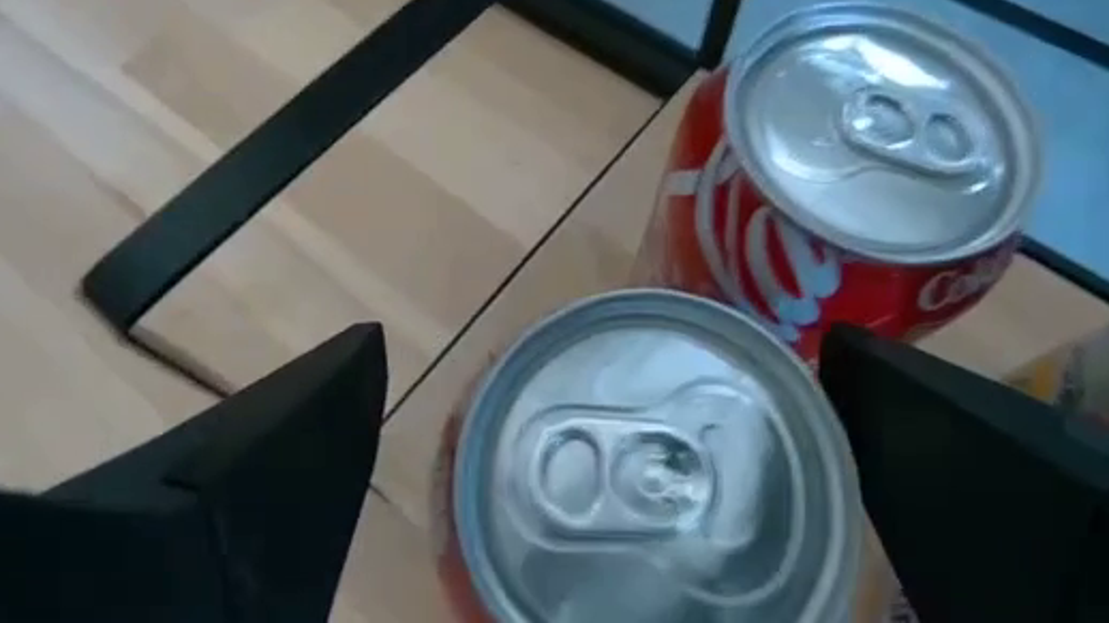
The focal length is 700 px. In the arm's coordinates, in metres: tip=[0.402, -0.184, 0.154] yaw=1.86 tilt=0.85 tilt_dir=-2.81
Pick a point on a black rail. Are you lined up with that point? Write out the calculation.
Black rail: at (283, 131)
Going straight down, the gripper lands at: (607, 358)
Error right in the image ≈ -0.049 m
Error up in the image ≈ 0.029 m
Image right, in the arm's axes = (cos(yaw), sin(yaw)) = (cos(1.86), sin(1.86)) = (-0.285, 0.958)
Image up, in the arm's axes = (-sin(yaw), cos(yaw)) = (-0.958, -0.285)
Move = error right × image right + error up × image up = -0.049 × (-0.285, 0.958) + 0.029 × (-0.958, -0.285) = (-0.014, -0.055) m
New position = tip + move = (0.402, -0.184) + (-0.014, -0.055) = (0.388, -0.239) m
Length of the move = √((-0.014)² + (-0.055)²) = 0.057 m
Lined up (within 0.02 m)? 0.057 ≥ 0.02, so no
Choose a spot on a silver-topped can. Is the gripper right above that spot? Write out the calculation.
Silver-topped can: at (658, 463)
Going straight down, the gripper lands at: (607, 358)
Error right in the image ≈ 0.006 m
Error up in the image ≈ -0.018 m
Image right, in the arm's axes = (cos(yaw), sin(yaw)) = (cos(1.86), sin(1.86)) = (-0.285, 0.958)
Image up, in the arm's axes = (-sin(yaw), cos(yaw)) = (-0.958, -0.285)
Move = error right × image right + error up × image up = 0.006 × (-0.285, 0.958) + (-0.018) × (-0.958, -0.285) = (0.016, 0.011) m
New position = tip + move = (0.402, -0.184) + (0.016, 0.011) = (0.418, -0.173) m
Length of the move = √(0.016² + 0.011²) = 0.019 m
Lined up (within 0.02 m)? 0.019 < 0.02, so yes
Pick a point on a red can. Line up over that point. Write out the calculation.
Red can: at (861, 174)
Going straight down, the gripper lands at: (607, 358)
Error right in the image ≈ 0.045 m
Error up in the image ≈ 0.031 m
Image right, in the arm's axes = (cos(yaw), sin(yaw)) = (cos(1.86), sin(1.86)) = (-0.285, 0.958)
Image up, in the arm's axes = (-sin(yaw), cos(yaw)) = (-0.958, -0.285)
Move = error right × image right + error up × image up = 0.045 × (-0.285, 0.958) + 0.031 × (-0.958, -0.285) = (-0.043, 0.034) m
New position = tip + move = (0.402, -0.184) + (-0.043, 0.034) = (0.359, -0.150) m
Length of the move = √((-0.043)² + 0.034²) = 0.055 m
Lined up before the move (within 0.02 m)? 0.055 ≥ 0.02, so no
